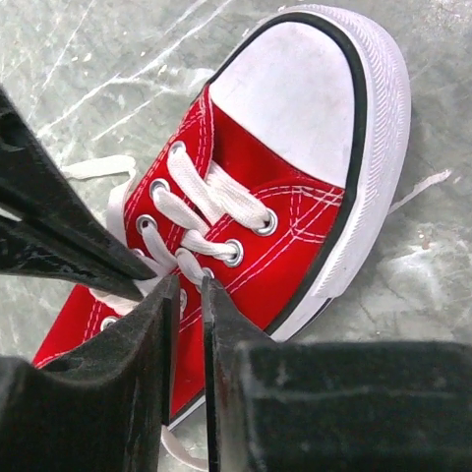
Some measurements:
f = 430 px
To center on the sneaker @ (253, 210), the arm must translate right.
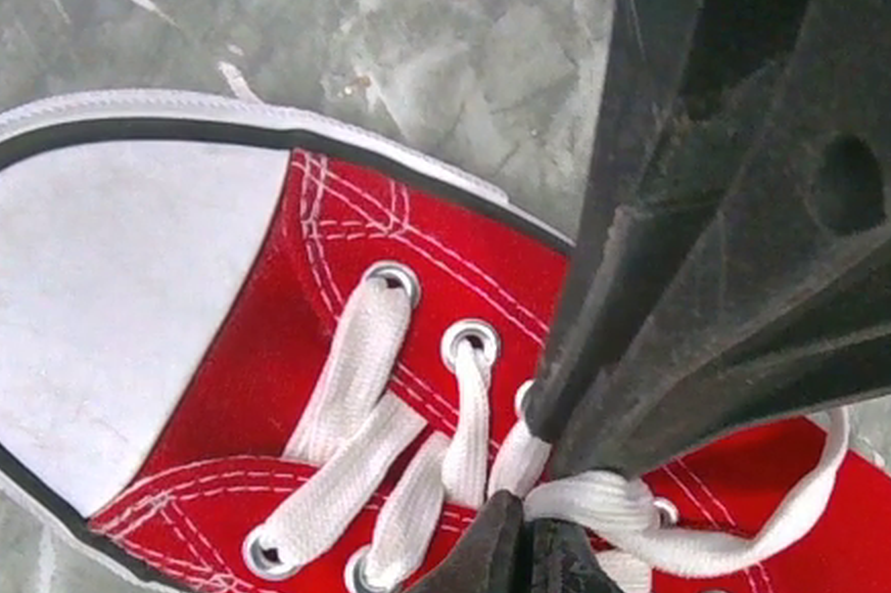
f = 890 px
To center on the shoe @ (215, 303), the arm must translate left.
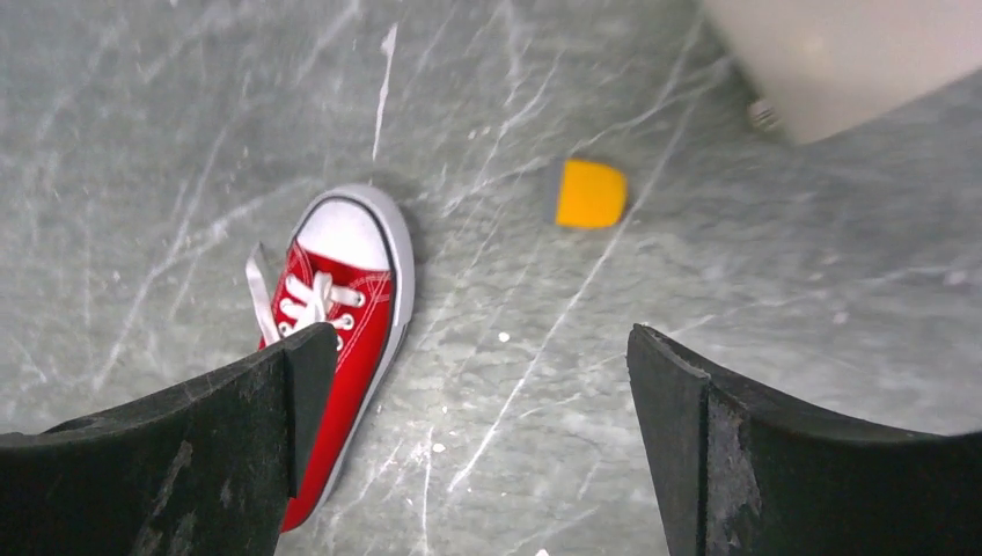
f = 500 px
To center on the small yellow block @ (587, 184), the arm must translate right.
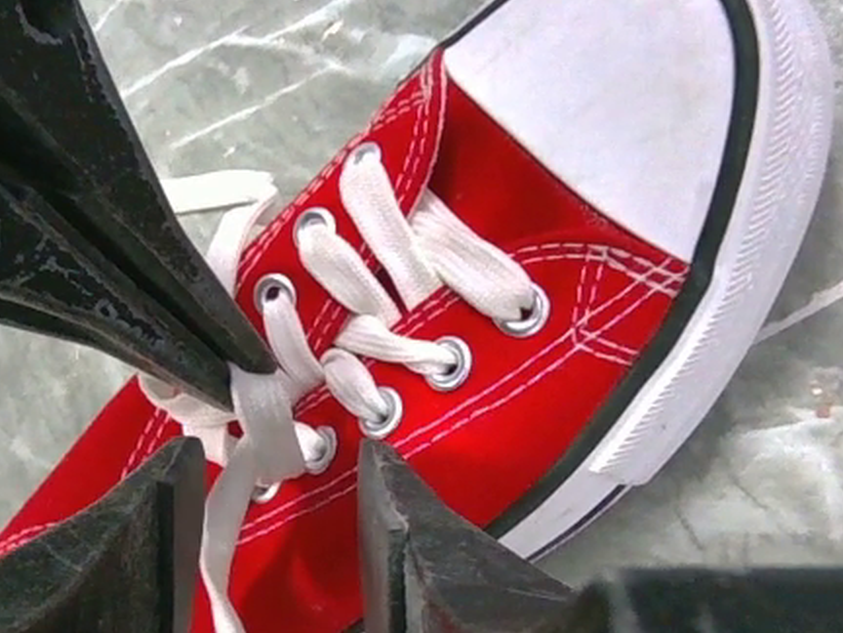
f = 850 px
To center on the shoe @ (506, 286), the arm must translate right.
